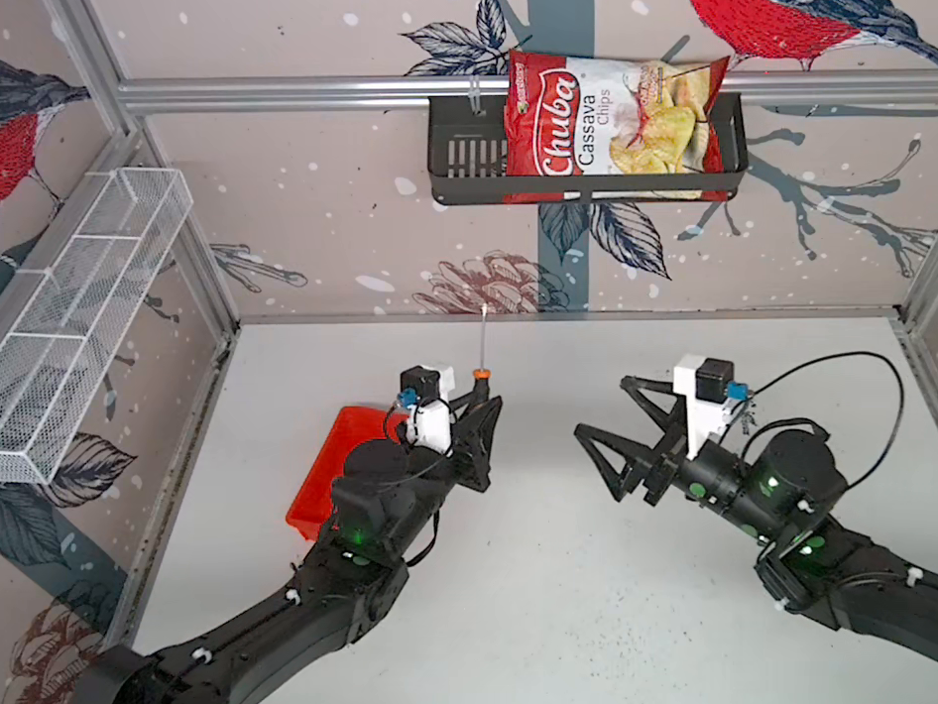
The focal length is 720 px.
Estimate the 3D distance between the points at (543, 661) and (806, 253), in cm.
78.1
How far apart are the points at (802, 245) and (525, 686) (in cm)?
80.8
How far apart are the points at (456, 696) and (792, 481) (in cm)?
49.2
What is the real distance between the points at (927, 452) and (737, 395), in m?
0.59
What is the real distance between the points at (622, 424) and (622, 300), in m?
0.27
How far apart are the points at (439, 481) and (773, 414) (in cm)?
60.7
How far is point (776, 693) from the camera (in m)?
0.84
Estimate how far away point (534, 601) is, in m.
0.92
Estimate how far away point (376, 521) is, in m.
0.63
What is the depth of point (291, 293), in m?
1.23
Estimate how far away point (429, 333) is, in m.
1.25
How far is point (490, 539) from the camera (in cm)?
96.1
